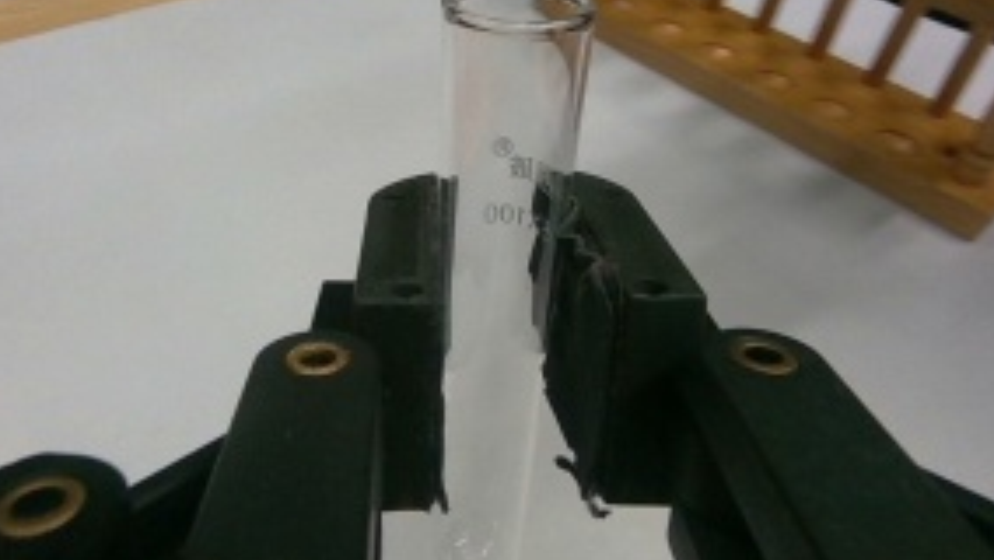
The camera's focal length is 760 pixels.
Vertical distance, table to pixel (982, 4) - 8.4 cm.
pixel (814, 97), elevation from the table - 1.6 cm.
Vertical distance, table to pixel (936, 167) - 1.6 cm.
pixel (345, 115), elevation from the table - 0.0 cm.
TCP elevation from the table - 11.1 cm.
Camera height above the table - 18.9 cm.
